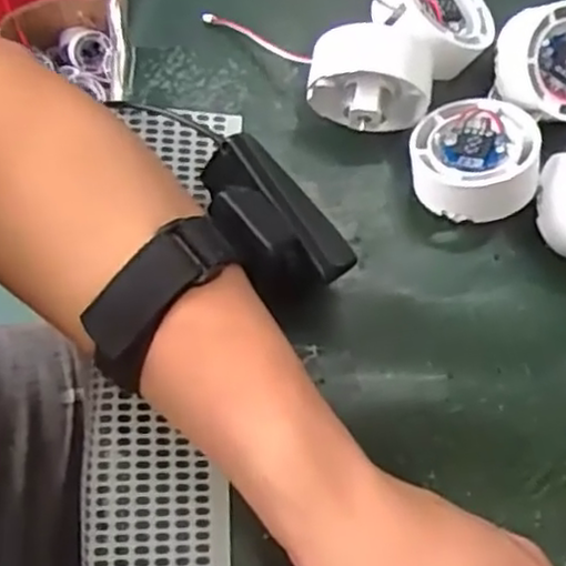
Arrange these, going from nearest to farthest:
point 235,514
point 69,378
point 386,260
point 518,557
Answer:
point 518,557 → point 235,514 → point 386,260 → point 69,378

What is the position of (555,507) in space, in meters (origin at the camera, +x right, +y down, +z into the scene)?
(0.111, 0.090, 0.330)

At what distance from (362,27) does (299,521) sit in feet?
0.65

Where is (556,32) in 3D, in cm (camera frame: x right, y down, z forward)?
(12.5, -11.5, 34.5)

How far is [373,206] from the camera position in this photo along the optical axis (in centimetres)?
35.8

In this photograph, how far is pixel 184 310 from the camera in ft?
0.87

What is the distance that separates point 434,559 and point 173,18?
0.886 feet

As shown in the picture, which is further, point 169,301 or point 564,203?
point 564,203

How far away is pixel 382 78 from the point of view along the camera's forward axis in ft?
1.08

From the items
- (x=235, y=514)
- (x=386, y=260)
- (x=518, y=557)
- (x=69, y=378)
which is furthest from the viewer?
(x=69, y=378)

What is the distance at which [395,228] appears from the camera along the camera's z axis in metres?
0.36

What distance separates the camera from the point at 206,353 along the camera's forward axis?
26.2cm

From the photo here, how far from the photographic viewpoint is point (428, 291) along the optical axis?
348 millimetres

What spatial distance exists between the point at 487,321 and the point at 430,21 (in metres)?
0.14

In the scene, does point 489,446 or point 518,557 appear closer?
point 518,557

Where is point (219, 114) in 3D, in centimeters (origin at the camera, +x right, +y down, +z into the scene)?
(-3.1, -8.2, 36.3)

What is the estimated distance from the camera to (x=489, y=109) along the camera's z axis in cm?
34.5

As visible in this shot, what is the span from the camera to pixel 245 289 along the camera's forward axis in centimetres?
27.9

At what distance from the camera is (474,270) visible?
0.35m

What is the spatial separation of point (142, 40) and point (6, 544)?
32.4cm

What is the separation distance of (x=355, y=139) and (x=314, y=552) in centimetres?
19.5

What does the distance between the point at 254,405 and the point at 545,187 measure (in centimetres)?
17.1

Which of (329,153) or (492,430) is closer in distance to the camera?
(492,430)
